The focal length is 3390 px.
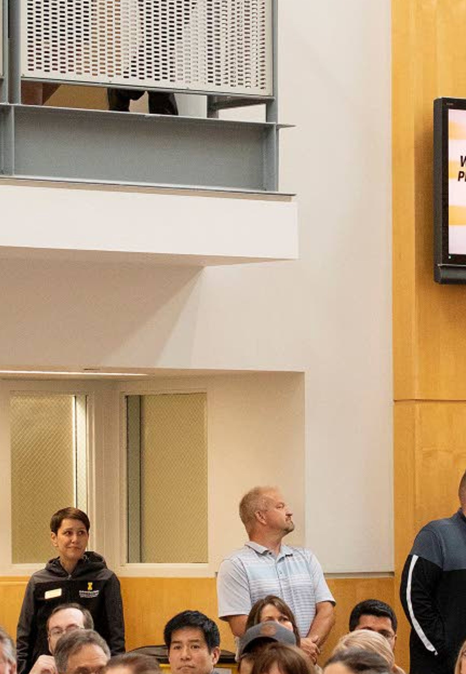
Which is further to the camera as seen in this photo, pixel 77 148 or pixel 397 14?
pixel 397 14

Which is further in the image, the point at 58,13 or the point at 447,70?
the point at 447,70

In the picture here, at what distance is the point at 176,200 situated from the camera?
52.9 ft

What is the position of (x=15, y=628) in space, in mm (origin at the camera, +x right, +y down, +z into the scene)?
(-1247, 1665, 19453)

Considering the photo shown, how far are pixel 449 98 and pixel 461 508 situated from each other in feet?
7.46

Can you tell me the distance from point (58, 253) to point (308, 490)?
2.44 m

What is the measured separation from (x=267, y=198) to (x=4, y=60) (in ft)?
5.60

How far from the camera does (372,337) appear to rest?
1868 cm

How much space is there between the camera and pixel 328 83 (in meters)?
18.6

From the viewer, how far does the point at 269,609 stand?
49.4ft

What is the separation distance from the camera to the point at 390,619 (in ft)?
52.1

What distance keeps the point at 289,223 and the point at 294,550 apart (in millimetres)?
1716

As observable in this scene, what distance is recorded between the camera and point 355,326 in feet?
61.0

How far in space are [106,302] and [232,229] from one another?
1.25 meters

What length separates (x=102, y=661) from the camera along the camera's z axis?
1235cm

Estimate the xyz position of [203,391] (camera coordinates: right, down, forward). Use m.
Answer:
(-0.17, 0.32, 19.61)

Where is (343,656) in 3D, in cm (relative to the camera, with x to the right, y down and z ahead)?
(36, 103, 1098)

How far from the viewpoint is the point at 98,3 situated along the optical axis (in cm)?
1585

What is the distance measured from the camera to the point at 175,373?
62.5 ft

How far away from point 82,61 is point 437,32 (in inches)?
145
